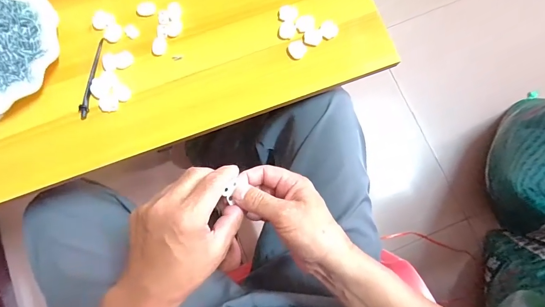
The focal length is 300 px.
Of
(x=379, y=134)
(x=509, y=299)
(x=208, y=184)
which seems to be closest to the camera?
(x=208, y=184)

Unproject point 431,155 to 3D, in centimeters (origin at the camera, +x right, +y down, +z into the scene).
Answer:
(46.5, 0.5, 89.1)

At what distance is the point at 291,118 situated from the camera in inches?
16.32

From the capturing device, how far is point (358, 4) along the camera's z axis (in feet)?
1.273

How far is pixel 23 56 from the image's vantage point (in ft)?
1.206

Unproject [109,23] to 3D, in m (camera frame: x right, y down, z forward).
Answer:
(-0.212, -0.168, 0.391)

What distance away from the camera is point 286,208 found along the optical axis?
0.935 feet

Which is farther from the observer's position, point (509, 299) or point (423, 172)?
point (423, 172)

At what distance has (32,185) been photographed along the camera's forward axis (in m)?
0.370

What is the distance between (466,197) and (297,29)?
30.00 inches

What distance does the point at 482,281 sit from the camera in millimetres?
756

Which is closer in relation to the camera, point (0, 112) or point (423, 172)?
point (0, 112)

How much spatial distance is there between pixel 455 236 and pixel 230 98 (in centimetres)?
79.0

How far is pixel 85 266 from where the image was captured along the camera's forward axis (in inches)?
16.89

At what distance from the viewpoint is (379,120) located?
1.026 metres

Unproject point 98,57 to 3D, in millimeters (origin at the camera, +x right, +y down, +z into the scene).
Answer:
(-221, -122, 384)

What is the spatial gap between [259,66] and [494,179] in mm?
699

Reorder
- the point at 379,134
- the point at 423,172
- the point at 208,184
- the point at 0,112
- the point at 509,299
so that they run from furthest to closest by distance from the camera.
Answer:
1. the point at 379,134
2. the point at 423,172
3. the point at 509,299
4. the point at 0,112
5. the point at 208,184

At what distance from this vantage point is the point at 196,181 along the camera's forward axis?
28.4 cm

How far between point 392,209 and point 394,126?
289 mm

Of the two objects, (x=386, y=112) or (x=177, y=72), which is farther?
(x=386, y=112)

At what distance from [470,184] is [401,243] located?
0.271 meters

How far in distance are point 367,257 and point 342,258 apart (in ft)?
0.099
